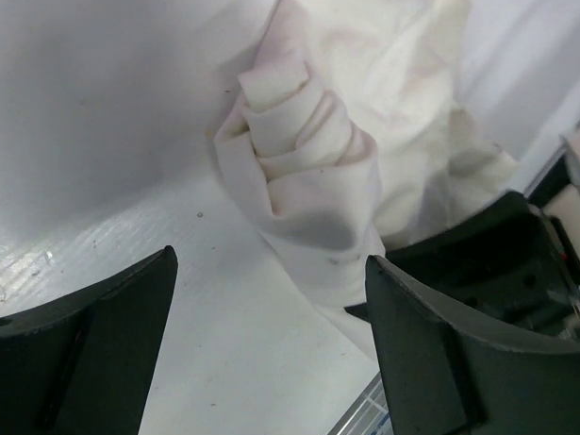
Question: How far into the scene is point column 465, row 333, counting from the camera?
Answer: 0.073 meters

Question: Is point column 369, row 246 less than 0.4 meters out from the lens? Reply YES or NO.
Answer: YES

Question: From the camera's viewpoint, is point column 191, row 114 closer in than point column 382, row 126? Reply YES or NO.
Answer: YES

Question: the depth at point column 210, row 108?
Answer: 0.175 meters

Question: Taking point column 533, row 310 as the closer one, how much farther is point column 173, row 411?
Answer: 0.051 meters

